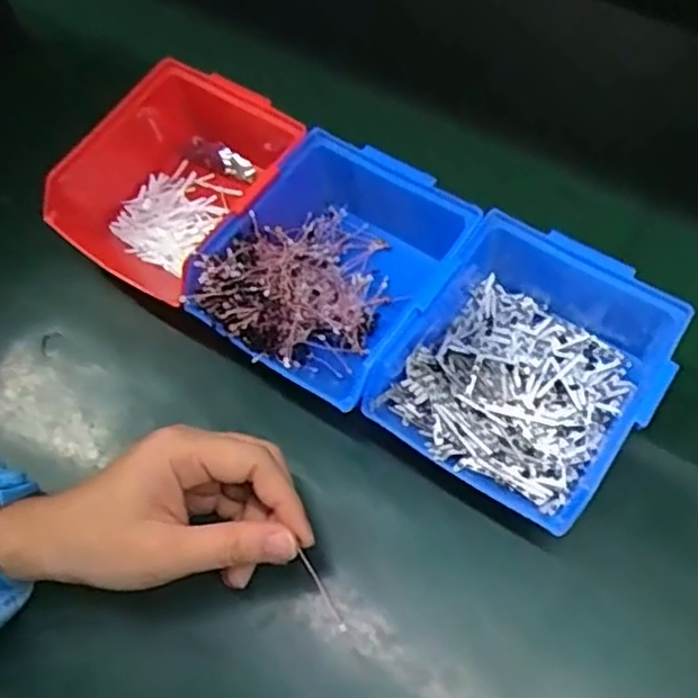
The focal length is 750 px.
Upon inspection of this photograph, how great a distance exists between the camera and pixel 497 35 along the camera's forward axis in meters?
0.636

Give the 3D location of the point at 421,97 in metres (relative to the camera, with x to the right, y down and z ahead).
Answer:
(0.065, -0.225, 0.669)

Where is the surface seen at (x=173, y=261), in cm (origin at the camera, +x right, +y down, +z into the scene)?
(-11.7, -5.8, 49.9)

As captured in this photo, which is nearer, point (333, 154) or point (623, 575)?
point (623, 575)

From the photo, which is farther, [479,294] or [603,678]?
[479,294]

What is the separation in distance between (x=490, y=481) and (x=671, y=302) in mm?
131

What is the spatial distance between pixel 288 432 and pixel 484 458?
4.75 inches

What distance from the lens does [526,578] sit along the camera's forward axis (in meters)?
0.398

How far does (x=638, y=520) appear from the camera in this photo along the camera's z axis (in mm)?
396

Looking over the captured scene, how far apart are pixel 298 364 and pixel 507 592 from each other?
0.169 meters

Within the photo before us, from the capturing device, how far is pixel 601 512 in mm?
400

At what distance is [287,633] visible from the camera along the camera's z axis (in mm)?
400

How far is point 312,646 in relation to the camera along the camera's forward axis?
39.6cm

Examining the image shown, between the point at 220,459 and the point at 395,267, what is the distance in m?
0.178

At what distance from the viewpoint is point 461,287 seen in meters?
0.452

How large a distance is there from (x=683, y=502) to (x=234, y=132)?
0.367 meters

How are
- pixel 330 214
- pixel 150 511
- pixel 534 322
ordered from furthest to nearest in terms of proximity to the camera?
pixel 330 214 > pixel 534 322 > pixel 150 511

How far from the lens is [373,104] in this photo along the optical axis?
682mm

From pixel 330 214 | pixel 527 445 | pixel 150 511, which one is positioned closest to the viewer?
pixel 150 511

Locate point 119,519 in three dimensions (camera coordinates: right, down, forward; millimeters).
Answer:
(-109, 81, 355)

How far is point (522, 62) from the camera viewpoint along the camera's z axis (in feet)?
2.192

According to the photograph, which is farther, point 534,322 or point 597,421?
point 534,322

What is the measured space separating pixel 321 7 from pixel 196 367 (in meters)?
0.624
